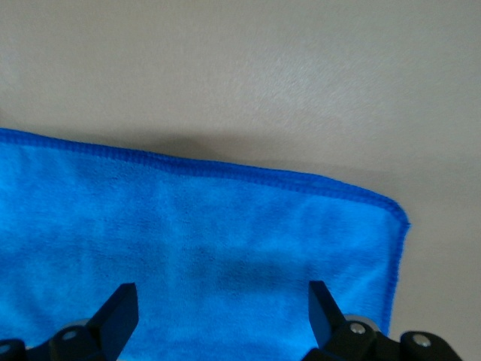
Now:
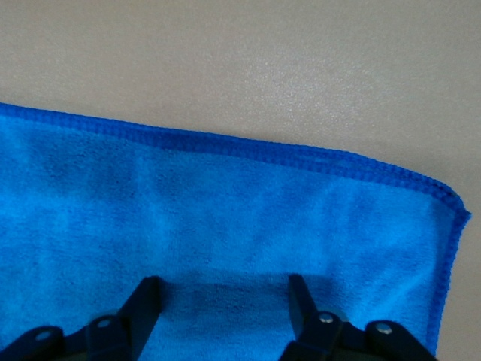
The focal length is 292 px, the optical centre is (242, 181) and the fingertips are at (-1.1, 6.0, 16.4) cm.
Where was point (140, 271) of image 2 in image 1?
[160, 266]
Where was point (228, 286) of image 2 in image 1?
[227, 278]
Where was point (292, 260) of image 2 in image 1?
[277, 258]
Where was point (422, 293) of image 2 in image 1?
[379, 284]
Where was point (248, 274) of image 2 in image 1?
[243, 268]
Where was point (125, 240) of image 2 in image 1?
[148, 242]
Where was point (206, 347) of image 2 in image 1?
[211, 326]
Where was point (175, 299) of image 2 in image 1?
[187, 288]
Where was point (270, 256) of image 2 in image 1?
[261, 255]
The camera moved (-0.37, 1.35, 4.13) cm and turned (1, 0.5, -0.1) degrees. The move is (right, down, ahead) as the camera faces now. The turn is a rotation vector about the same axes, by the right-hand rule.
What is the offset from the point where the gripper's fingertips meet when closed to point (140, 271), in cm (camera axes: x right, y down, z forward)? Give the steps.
Match in image 1: (160, 266)
Lens distortion: small
Corrected for the turn = (160, 266) rotated by (-1, -0.5, 0.1) degrees = (157, 272)
Shift in x = 157 − 140 = 17 px
Pixels from centre = 157 − 242 = -85 px
Depth = (focal length × move right − pixels from centre × move ahead) ÷ shift = (292 × (-0.37) − (-85) × 4.13) ÷ 17 = (-108.04 − (-351.05)) ÷ 17 = 243.01 ÷ 17 = 14.3 cm
Right of the camera = (x − centre x) × depth ÷ focal length = (140 − 242) × 14.3 ÷ 292 = -5.0 cm
Down from the camera = (y − centre y) × depth ÷ focal length = (271 − 181) × 14.3 ÷ 292 = 4.4 cm
Offset = (right, down, depth) − fingertips = (-5.0, 4.4, 14.3) − (-1.1, 6.0, 16.4) = (-3.9, -1.6, -2.1) cm
Is that point where the fingertips would close? no
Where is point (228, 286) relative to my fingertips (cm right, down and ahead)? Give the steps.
Match in image 1: (227, 278)
Lens distortion: small
Corrected for the turn = (227, 278) rotated by (-1, -0.5, 0.1) degrees = (224, 284)
Shift in x = 224 − 228 = -4 px, too small to triangulate
Depth by eye ≈ 14.7 cm
Right of the camera = (x − centre x) × depth ÷ focal length = (228 − 242) × 14.7 ÷ 292 = -0.7 cm
Down from the camera = (y − centre y) × depth ÷ focal length = (286 − 181) × 14.7 ÷ 292 = 5.3 cm
Offset = (right, down, depth) − fingertips = (-0.7, 5.3, 14.7) − (-1.1, 6.0, 16.4) = (0.4, -0.7, -1.7) cm
Is that point where the fingertips would close? yes
